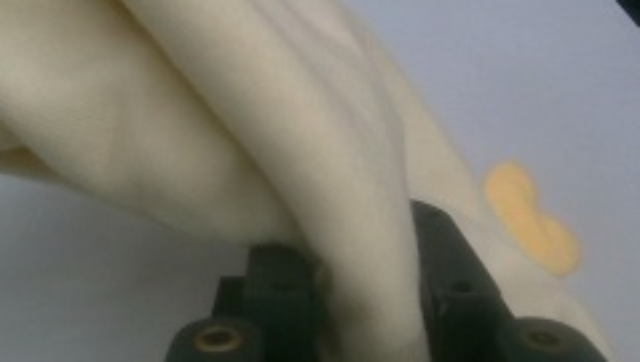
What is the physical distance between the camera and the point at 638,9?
630 millimetres

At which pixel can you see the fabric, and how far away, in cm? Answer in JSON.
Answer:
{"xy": [167, 92], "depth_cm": 8.9}

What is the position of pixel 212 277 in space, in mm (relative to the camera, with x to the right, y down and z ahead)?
(-30, 27, 162)

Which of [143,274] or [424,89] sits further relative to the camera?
[424,89]

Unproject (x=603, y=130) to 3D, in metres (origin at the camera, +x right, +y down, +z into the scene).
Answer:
(0.161, -0.029, 0.340)

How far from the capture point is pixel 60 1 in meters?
0.085

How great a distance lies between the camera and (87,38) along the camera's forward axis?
87 mm

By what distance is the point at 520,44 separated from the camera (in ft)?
1.130

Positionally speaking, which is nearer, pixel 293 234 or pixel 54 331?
pixel 293 234

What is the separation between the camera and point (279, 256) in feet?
0.297

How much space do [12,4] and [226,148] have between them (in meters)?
0.037

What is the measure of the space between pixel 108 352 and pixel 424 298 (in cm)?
8.7

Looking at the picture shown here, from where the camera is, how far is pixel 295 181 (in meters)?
0.084

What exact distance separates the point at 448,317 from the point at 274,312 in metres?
0.023

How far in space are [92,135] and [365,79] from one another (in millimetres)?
58

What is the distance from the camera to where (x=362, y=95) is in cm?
11.4

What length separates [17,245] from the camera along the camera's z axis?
0.138 meters

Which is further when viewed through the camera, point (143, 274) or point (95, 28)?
point (143, 274)
